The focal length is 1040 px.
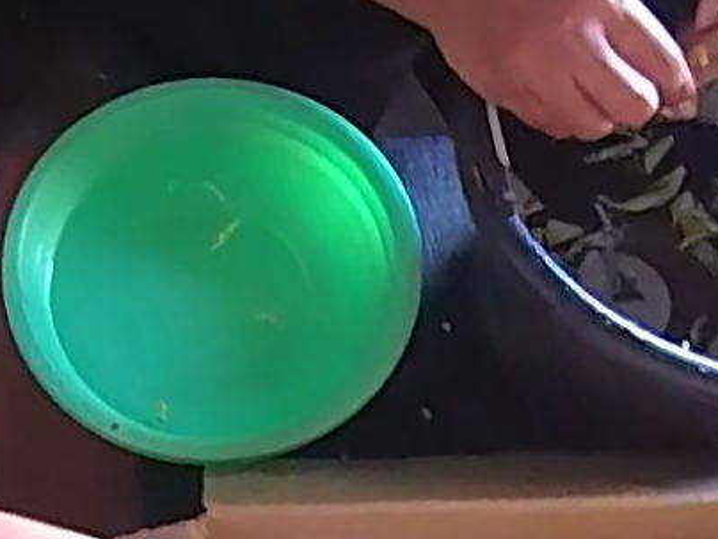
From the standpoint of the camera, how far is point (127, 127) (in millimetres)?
628

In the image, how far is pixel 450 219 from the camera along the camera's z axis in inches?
28.28

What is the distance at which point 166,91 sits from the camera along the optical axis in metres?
0.629

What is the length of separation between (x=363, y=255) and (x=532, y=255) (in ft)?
0.651

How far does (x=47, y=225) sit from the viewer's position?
596 mm

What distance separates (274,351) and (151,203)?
0.394ft

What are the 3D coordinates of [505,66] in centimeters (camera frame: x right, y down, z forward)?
(6.6, -9.2, 46.7)

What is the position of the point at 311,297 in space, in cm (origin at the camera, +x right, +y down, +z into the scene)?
(-3.0, 1.6, 64.9)

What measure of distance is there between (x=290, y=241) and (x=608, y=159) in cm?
20.5

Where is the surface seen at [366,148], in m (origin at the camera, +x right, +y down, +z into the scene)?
(0.004, -0.075, 0.631)

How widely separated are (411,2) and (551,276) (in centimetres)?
14.3

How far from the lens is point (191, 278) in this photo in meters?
0.645

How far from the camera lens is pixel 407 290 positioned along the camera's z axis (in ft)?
2.007

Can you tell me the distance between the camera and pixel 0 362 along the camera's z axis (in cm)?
128.1

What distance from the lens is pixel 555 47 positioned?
446 mm

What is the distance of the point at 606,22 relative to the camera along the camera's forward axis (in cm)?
43.7
